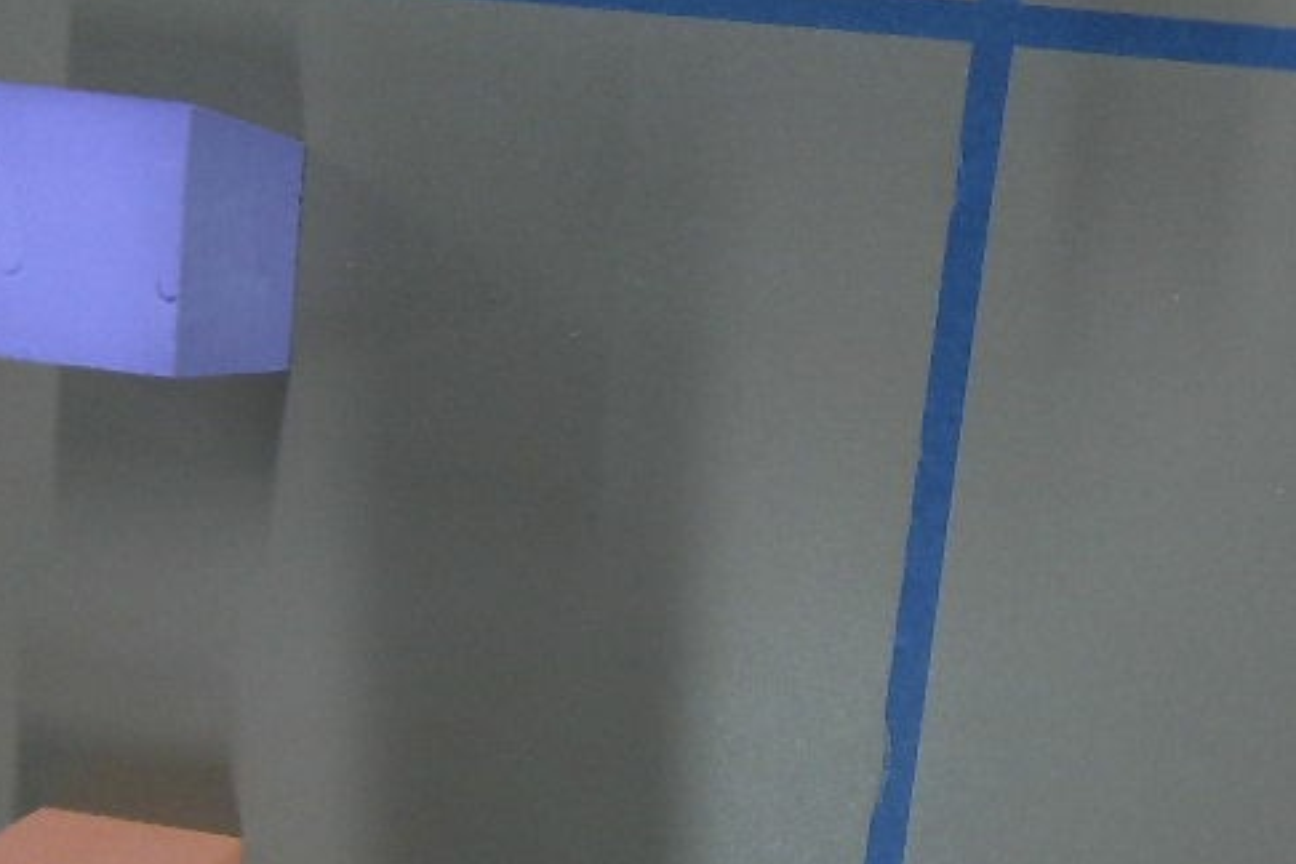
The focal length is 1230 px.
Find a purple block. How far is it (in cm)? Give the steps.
Location: (102, 233)
Opposite edges: (96, 367), (121, 96)
Apparent span = sqrt((121 - 96)^2 + (367 - 96)^2) = 272 px
Physical span ≈ 5.9 cm
Distance = focal length * physical span / apparent span = 1230 * 5.9 / 272 = 26.7 cm
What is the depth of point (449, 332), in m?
0.325
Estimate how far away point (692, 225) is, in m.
0.317
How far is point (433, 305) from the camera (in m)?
0.325
